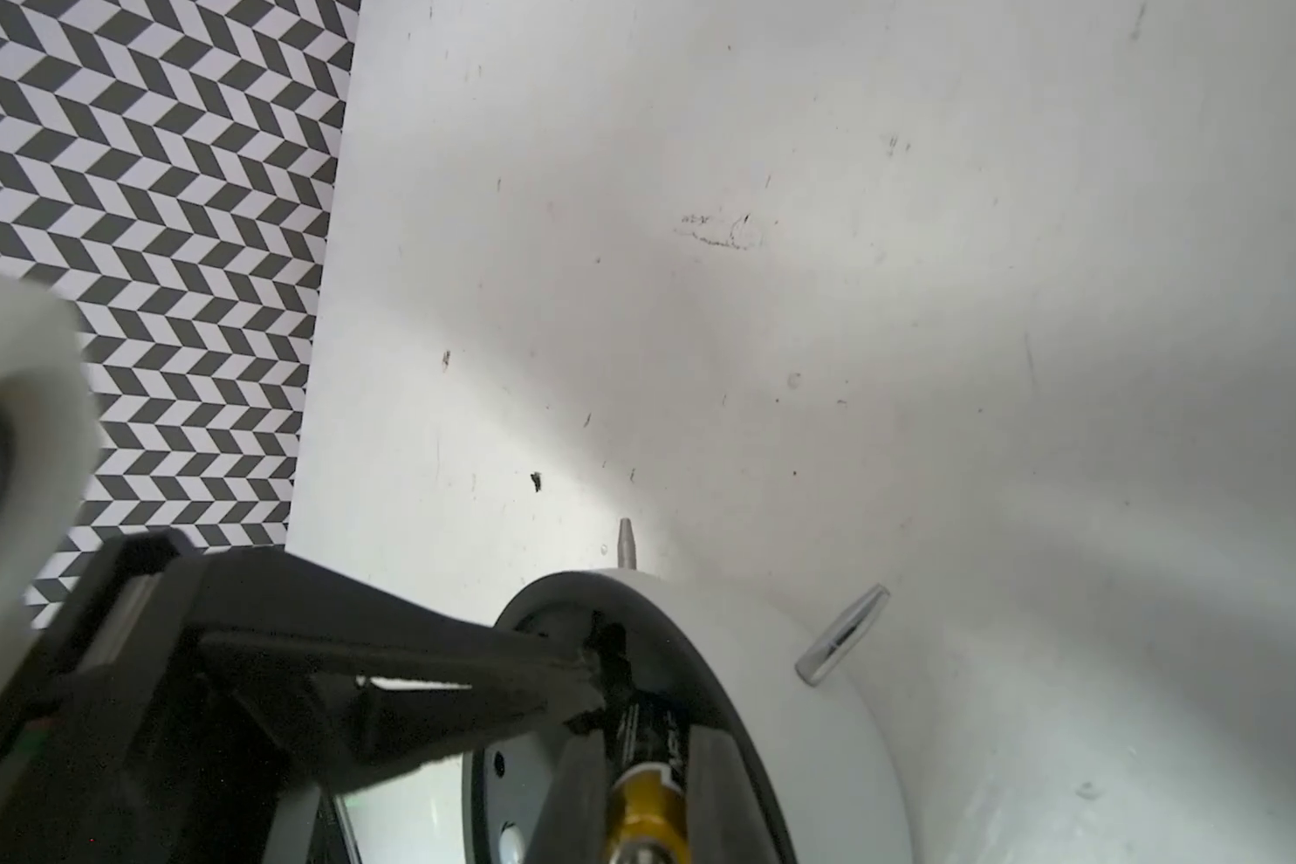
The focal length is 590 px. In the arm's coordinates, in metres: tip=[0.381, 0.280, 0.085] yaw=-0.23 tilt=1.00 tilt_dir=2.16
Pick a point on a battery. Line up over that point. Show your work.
Battery: at (648, 850)
Where the gripper would land: (705, 707)
Offset right in the image ≈ 0.017 m, ignoring height (the point only appears left of the landing spot because of the viewpoint)
Offset up in the image ≈ -0.007 m
Image right, in the arm's axes = (cos(yaw), sin(yaw)) = (cos(-0.23), sin(-0.23)) = (0.974, -0.228)
Image up, in the arm's axes = (-sin(yaw), cos(yaw)) = (0.228, 0.974)
Move = offset right * image right + offset up * image up = 0.017 * (0.974, -0.228) + (-0.007) * (0.228, 0.974) = (0.015, -0.011) m
New position = tip + move = (0.381, 0.280) + (0.015, -0.011) = (0.396, 0.269) m
Length of the move = sqrt(0.015^2 + (-0.011)^2) = 0.019 m
Already lined up (within 0.02 m)? 0.019 < 0.02, so yes
